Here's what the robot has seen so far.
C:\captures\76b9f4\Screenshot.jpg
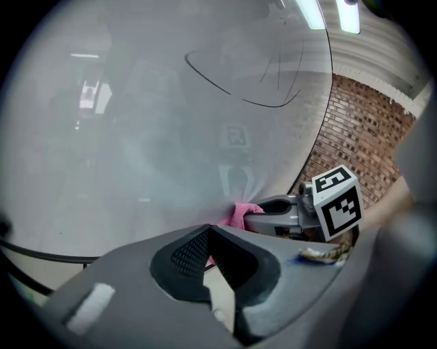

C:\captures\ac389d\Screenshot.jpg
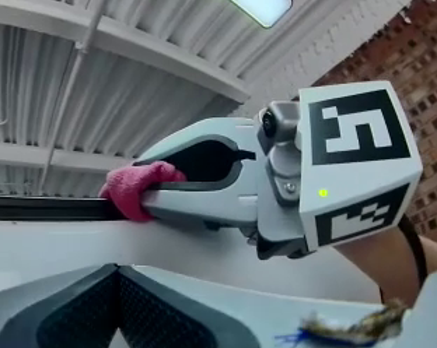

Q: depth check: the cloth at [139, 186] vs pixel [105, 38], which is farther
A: Pixel [105, 38].
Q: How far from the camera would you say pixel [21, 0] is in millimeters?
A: 550 mm.
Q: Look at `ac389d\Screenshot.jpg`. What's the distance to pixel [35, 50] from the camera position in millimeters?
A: 854 mm.
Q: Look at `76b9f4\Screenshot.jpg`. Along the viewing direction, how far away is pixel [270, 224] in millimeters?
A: 153 mm.
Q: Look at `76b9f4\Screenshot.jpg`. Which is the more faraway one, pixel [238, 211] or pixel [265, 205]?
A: Pixel [265, 205].
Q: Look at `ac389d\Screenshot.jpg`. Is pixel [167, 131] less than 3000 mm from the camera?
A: Yes.
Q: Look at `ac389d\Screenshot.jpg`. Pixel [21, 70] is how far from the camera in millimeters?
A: 907 mm.
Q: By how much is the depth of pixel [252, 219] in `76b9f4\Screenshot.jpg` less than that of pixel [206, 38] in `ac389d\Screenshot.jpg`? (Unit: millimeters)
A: 1172 mm.
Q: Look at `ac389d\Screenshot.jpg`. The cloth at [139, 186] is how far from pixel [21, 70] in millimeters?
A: 1599 mm.
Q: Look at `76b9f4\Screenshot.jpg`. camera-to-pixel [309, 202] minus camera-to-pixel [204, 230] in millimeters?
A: 47 mm.
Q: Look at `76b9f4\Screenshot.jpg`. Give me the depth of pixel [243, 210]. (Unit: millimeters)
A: 184 mm.
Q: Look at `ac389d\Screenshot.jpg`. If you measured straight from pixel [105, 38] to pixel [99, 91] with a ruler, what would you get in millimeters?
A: 559 mm.
